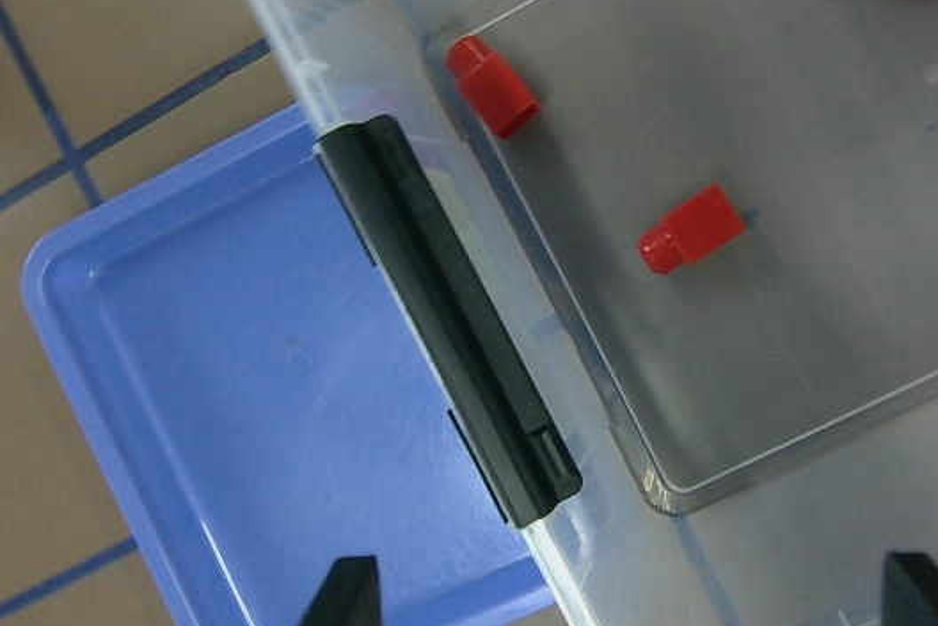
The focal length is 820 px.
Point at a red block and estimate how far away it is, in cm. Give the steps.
Pixel: (704, 223)
Endpoints: (646, 262), (731, 205)
Apparent size = √((731 − 646)² + (262 − 205)²) = 102 px
Actual size ≈ 5.8 cm
Depth = focal length × actual size ÷ apparent size = 820 × 5.8 ÷ 102 = 46.6 cm
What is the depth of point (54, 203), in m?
0.53
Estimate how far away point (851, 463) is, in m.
0.48
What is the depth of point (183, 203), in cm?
51.4
